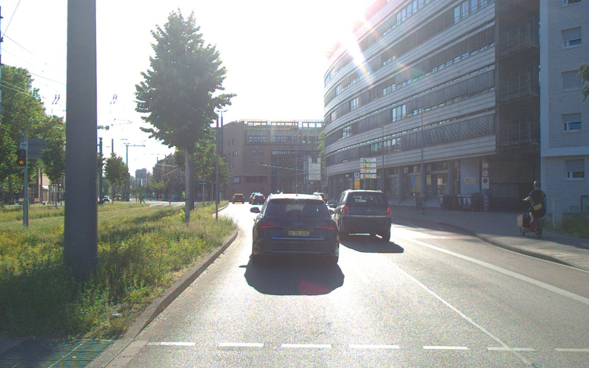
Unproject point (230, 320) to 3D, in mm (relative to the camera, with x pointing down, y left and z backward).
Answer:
(1597, 781, -7379)

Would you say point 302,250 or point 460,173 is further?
point 460,173

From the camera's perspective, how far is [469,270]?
40.8ft

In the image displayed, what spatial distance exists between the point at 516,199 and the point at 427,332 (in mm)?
49087

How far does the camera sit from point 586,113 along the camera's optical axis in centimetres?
3945

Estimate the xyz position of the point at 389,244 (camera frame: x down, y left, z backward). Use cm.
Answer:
(184, -303, -1895)

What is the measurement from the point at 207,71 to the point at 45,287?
11636mm

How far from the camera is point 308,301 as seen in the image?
8.75 meters

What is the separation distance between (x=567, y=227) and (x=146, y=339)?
67.6 ft

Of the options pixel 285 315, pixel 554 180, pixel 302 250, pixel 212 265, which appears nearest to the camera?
pixel 285 315

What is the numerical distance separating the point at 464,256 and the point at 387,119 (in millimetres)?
54361

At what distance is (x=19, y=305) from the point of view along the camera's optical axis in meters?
7.36

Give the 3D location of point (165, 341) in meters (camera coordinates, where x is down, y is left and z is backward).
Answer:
(1.60, 1.37, -6.44)

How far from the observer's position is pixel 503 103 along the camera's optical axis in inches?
1815

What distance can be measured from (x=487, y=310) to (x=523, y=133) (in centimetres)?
4034

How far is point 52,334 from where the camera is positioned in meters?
6.49

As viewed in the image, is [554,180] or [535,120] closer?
[554,180]

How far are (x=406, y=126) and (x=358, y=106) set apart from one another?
17367mm

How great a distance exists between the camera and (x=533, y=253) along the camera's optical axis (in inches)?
615

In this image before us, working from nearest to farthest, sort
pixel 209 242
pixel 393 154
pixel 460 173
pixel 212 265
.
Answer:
pixel 212 265 < pixel 209 242 < pixel 460 173 < pixel 393 154

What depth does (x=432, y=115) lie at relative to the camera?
185 ft

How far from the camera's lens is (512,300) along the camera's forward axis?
8.98 meters

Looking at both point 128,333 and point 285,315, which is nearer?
point 128,333
